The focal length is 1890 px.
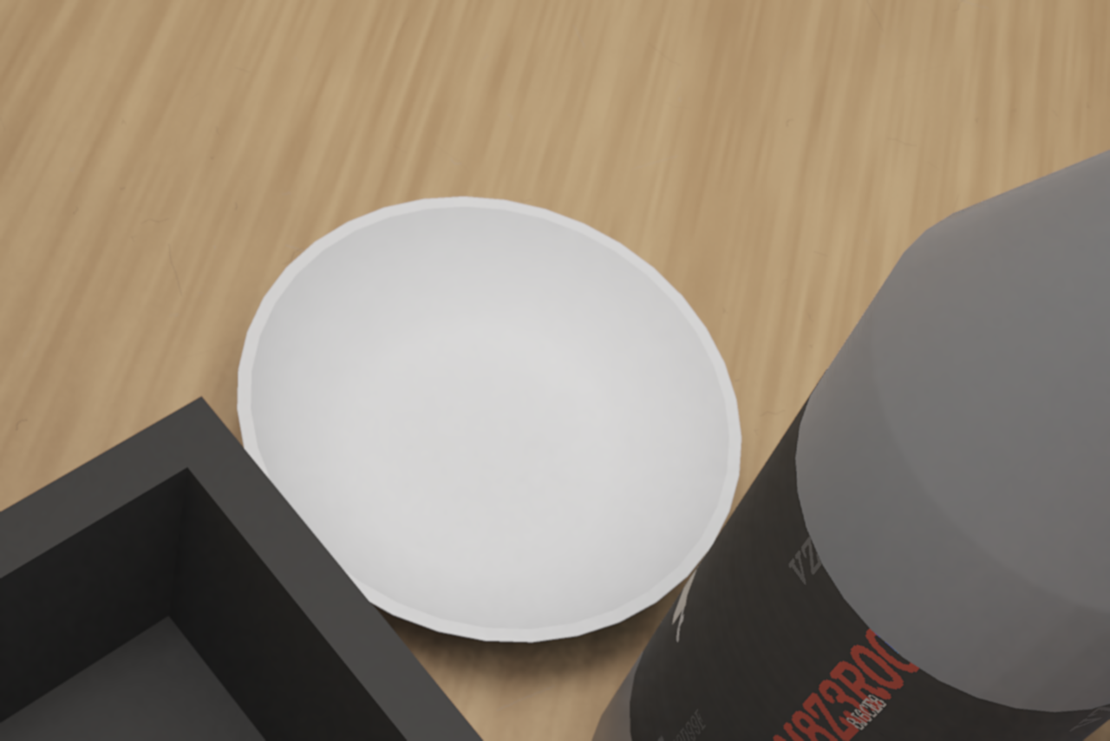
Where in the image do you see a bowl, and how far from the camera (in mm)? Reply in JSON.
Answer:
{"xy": [492, 417], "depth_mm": 482}

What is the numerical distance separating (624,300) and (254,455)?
4.34 inches

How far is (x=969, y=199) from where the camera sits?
56.3 centimetres

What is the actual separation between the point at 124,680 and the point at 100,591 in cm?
3.8

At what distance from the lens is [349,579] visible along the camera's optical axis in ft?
1.218

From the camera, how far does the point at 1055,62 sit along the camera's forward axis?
602 mm

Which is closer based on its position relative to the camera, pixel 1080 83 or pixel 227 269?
pixel 227 269

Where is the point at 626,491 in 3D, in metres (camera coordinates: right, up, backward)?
(0.018, -0.030, -0.476)

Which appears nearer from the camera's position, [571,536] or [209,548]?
[209,548]

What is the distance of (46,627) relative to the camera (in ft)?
1.280

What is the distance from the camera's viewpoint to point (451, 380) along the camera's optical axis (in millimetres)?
485

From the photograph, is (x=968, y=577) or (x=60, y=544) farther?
(x=60, y=544)

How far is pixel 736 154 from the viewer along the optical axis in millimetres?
552

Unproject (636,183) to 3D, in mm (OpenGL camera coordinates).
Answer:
(23, 53, -538)

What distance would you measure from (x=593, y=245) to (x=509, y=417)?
0.049 m

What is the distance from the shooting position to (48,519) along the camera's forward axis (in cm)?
36.4

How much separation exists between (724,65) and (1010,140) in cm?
9.2

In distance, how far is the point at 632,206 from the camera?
53.3 centimetres
